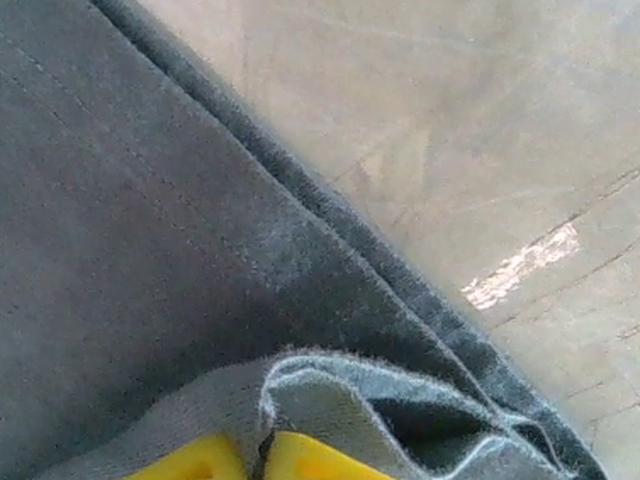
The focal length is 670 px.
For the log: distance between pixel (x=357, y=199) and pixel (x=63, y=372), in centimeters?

~7.9 cm

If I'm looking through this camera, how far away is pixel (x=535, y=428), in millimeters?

It's roughly 140 mm from the lens.

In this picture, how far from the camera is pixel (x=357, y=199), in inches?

That's 4.7 in.

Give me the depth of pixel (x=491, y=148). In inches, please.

That's 4.5 in.

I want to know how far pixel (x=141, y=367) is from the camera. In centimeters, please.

Pixel (x=141, y=367) sits about 14.4 cm away.

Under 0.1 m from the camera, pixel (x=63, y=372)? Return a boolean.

False

